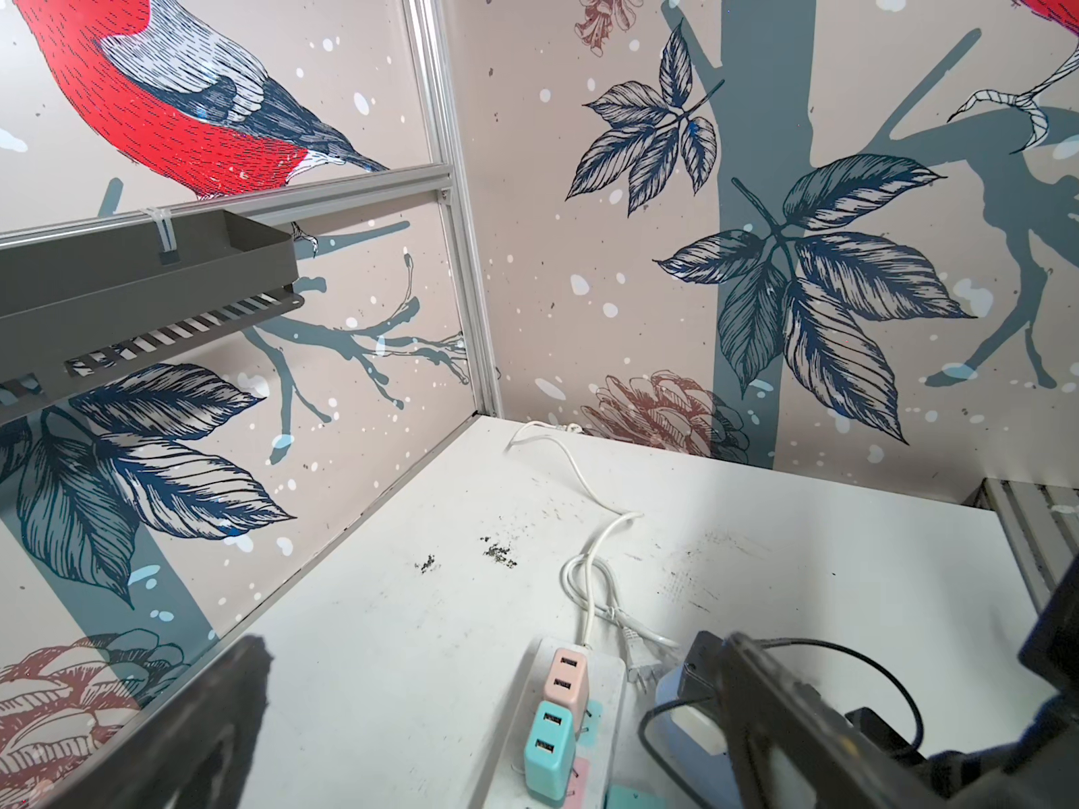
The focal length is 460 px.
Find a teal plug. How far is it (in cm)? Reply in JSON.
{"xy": [548, 748], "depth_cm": 31.2}
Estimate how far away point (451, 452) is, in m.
0.797
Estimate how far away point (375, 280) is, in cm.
70.0
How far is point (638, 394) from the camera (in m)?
0.752
